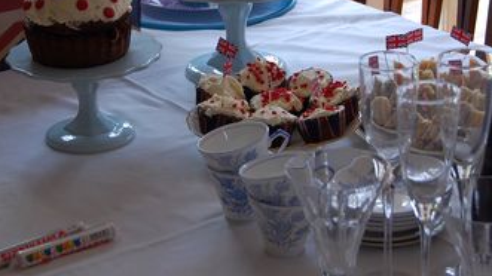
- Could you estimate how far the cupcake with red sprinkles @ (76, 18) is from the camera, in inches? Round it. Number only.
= 92
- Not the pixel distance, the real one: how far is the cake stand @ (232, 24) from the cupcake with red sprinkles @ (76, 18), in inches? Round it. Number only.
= 14
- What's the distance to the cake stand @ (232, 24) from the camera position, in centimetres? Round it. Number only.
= 265
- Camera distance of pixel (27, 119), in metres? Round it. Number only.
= 2.50
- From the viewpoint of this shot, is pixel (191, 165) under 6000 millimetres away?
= yes
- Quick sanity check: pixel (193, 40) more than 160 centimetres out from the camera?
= yes
